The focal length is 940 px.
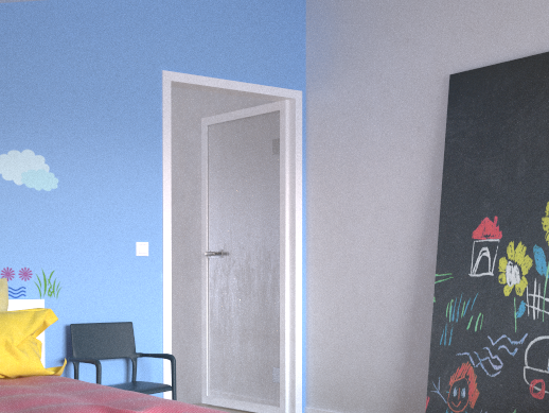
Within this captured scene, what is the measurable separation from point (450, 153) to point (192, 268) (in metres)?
2.81

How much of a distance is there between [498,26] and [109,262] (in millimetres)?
2446

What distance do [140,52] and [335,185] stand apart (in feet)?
4.71

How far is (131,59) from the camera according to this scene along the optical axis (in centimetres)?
546

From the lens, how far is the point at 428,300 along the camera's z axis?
522cm

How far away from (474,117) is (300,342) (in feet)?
6.34

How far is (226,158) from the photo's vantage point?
21.8 feet

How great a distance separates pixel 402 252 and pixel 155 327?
1499 mm

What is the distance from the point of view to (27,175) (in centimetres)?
503

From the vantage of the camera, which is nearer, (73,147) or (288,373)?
(73,147)

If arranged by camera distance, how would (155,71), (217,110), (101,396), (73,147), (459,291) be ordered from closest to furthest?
(101,396)
(459,291)
(73,147)
(155,71)
(217,110)

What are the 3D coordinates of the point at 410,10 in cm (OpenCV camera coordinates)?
(77, -110, 547)

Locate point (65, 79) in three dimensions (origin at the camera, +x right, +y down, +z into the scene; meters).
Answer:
(-1.14, -0.69, 5.21)

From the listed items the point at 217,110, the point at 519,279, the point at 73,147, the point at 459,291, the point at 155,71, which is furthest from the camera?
the point at 217,110

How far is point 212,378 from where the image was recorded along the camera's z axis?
21.9 feet

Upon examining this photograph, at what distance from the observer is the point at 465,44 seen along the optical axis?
511cm

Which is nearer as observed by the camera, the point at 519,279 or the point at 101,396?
the point at 101,396

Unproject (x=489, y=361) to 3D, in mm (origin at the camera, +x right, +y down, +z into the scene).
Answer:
(1068, 768, 4617)

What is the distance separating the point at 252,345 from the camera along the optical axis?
20.8 feet

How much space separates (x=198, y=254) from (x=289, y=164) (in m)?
1.39

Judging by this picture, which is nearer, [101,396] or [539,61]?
[101,396]

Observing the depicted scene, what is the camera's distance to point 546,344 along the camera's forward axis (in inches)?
172

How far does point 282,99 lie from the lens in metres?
6.16
